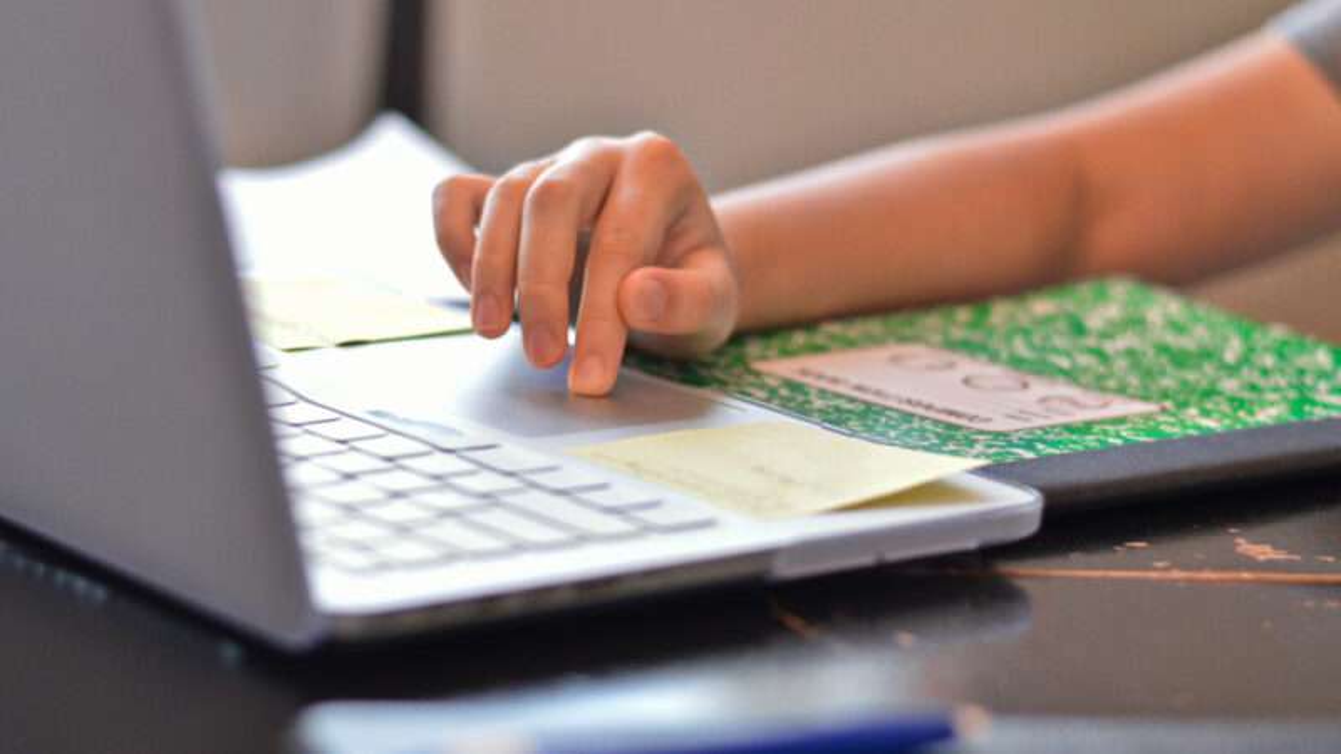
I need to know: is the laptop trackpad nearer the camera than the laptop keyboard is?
no

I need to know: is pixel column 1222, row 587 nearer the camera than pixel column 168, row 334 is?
no

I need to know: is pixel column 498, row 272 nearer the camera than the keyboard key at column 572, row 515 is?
no

